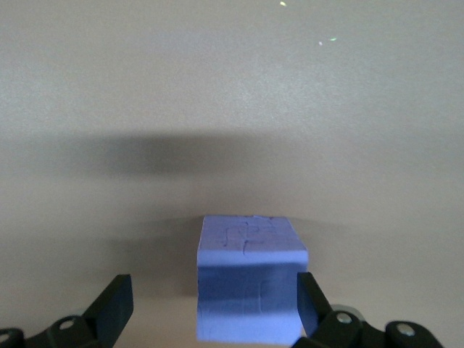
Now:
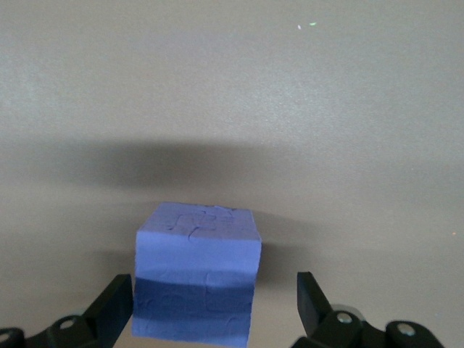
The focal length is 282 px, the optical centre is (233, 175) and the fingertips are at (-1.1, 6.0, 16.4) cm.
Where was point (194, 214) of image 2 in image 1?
[239, 227]
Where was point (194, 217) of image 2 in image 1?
[240, 230]
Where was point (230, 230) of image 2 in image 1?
[277, 242]
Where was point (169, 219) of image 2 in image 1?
[219, 234]
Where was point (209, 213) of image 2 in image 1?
[251, 224]
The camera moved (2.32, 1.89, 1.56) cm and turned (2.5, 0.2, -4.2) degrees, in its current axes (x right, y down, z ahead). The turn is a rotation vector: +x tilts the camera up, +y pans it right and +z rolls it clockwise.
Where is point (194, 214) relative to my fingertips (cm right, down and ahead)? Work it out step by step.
Match in image 1: (239, 227)
Lens distortion: small
With the camera's turn undone = (239, 227) rotated by (-2.5, -0.2, 4.2) degrees = (234, 240)
Parallax in x = 234 - 194 = 40 px
Pixels from centre = 234 - 233 = 1 px
Depth = (focal length * move right - pixels from centre * move ahead) / parallax = (282 * 2.32 - 1 * 1.56) / 40 = (654.24 - 1.56) / 40 = 652.68 / 40 = 16.3 cm
Right of the camera = (x - centre x) * depth / focal length = (194 - 233) * 16.3 / 282 = -2.3 cm
Down from the camera = (y - centre y) * depth / focal length = (214 - 175) * 16.3 / 282 = 2.3 cm
From the fingertips = (right, down, depth) - fingertips = (-2.3, 2.3, 16.3) - (-1.1, 6.0, 16.4) = (-1.2, -3.7, -0.1) cm
Is that point where the fingertips would close? no
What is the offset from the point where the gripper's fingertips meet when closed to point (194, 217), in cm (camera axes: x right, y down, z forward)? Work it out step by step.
Match in image 1: (240, 230)
Lens distortion: small
With the camera's turn undone = (240, 230) rotated by (-2.5, -0.2, 4.2) degrees = (235, 243)
Parallax in x = 235 - 194 = 41 px
Pixels from centre = 235 - 233 = 2 px
Depth = (focal length * move right - pixels from centre * move ahead) / parallax = (282 * 2.32 - 2 * 1.56) / 41 = (654.24 - 3.12) / 41 = 651.12 / 41 = 15.9 cm
Right of the camera = (x - centre x) * depth / focal length = (194 - 233) * 15.9 / 282 = -2.2 cm
Down from the camera = (y - centre y) * depth / focal length = (217 - 175) * 15.9 / 282 = 2.4 cm
From the fingertips = (right, down, depth) - fingertips = (-2.2, 2.4, 15.9) - (-1.1, 6.0, 16.4) = (-1.1, -3.6, -0.5) cm
Is that point where the fingertips would close? no
